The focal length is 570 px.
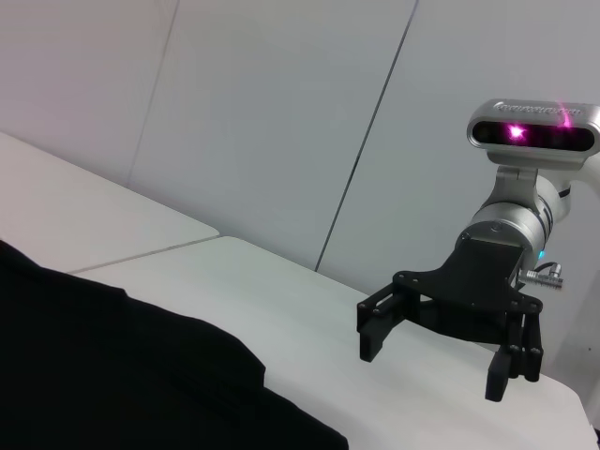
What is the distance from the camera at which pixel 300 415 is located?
1.523 feet

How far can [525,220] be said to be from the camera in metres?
0.47

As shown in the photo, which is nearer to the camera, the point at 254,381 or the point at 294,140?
the point at 254,381

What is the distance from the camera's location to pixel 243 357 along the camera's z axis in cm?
52.8

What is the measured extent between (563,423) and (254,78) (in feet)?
2.21

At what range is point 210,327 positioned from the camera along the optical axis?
55.4cm

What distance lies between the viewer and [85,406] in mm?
402

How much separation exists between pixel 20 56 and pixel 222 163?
1.430ft

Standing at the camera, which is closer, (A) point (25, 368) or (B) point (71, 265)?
(A) point (25, 368)

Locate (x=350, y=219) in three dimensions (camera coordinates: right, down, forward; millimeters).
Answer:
(94, -15, 943)

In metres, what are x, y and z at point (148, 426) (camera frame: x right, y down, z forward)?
(-0.101, 0.138, 0.404)

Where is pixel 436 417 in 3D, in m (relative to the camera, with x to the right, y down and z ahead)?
(0.145, 0.192, 0.584)

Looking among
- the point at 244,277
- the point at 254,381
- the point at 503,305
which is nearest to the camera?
the point at 503,305

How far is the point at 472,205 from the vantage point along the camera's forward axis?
883mm

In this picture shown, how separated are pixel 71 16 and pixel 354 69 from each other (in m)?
0.52

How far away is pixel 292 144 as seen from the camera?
0.95 meters

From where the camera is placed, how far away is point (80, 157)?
41.95 inches

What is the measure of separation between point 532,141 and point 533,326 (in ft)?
0.50

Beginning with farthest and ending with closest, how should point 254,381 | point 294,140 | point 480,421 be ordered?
point 294,140
point 480,421
point 254,381

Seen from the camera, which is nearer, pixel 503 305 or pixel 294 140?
pixel 503 305

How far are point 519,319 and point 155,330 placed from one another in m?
0.31

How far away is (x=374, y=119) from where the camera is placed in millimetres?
909

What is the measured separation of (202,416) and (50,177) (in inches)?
24.50
